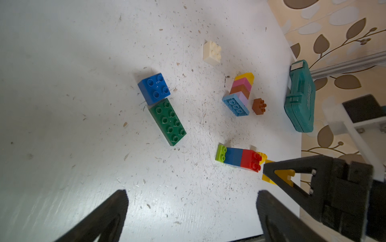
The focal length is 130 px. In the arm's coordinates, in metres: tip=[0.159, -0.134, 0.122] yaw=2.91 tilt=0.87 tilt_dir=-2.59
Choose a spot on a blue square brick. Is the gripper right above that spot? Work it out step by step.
Blue square brick: at (154, 87)
Where the gripper would land: (138, 167)
Error right in the image ≈ 0.011 m
Error up in the image ≈ 0.101 m
Image right, in the arm's axes = (cos(yaw), sin(yaw)) = (cos(2.91), sin(2.91)) = (-0.973, 0.230)
Image up, in the arm's axes = (-sin(yaw), cos(yaw)) = (-0.230, -0.973)
Move = error right × image right + error up × image up = 0.011 × (-0.973, 0.230) + 0.101 × (-0.230, -0.973) = (-0.034, -0.096) m
New position = tip + move = (0.159, -0.134) + (-0.034, -0.096) = (0.125, -0.230) m
Length of the move = √((-0.034)² + (-0.096)²) = 0.102 m
Lined up (within 0.02 m)? 0.102 ≥ 0.02, so no
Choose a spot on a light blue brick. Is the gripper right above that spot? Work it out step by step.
Light blue brick: at (236, 105)
Where the gripper would land: (138, 167)
Error right in the image ≈ 0.196 m
Error up in the image ≈ 0.101 m
Image right, in the arm's axes = (cos(yaw), sin(yaw)) = (cos(2.91), sin(2.91)) = (-0.973, 0.230)
Image up, in the arm's axes = (-sin(yaw), cos(yaw)) = (-0.230, -0.973)
Move = error right × image right + error up × image up = 0.196 × (-0.973, 0.230) + 0.101 × (-0.230, -0.973) = (-0.214, -0.053) m
New position = tip + move = (0.159, -0.134) + (-0.214, -0.053) = (-0.055, -0.187) m
Length of the move = √((-0.214)² + (-0.053)²) = 0.220 m
Lined up (within 0.02 m)? 0.220 ≥ 0.02, so no
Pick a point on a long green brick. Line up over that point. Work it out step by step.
Long green brick: at (168, 122)
Where the gripper would land: (138, 167)
Error right in the image ≈ 0.038 m
Error up in the image ≈ 0.058 m
Image right, in the arm's axes = (cos(yaw), sin(yaw)) = (cos(2.91), sin(2.91)) = (-0.973, 0.230)
Image up, in the arm's axes = (-sin(yaw), cos(yaw)) = (-0.230, -0.973)
Move = error right × image right + error up × image up = 0.038 × (-0.973, 0.230) + 0.058 × (-0.230, -0.973) = (-0.050, -0.048) m
New position = tip + move = (0.159, -0.134) + (-0.050, -0.048) = (0.109, -0.182) m
Length of the move = √((-0.050)² + (-0.048)²) = 0.069 m
Lined up before moving (within 0.02 m)? 0.069 ≥ 0.02, so no
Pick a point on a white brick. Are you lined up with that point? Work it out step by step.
White brick: at (212, 52)
Where the gripper would land: (138, 167)
Error right in the image ≈ 0.122 m
Error up in the image ≈ 0.187 m
Image right, in the arm's axes = (cos(yaw), sin(yaw)) = (cos(2.91), sin(2.91)) = (-0.973, 0.230)
Image up, in the arm's axes = (-sin(yaw), cos(yaw)) = (-0.230, -0.973)
Move = error right × image right + error up × image up = 0.122 × (-0.973, 0.230) + 0.187 × (-0.230, -0.973) = (-0.162, -0.154) m
New position = tip + move = (0.159, -0.134) + (-0.162, -0.154) = (-0.003, -0.288) m
Length of the move = √((-0.162)² + (-0.154)²) = 0.224 m
Lined up (within 0.02 m)? 0.224 ≥ 0.02, so no
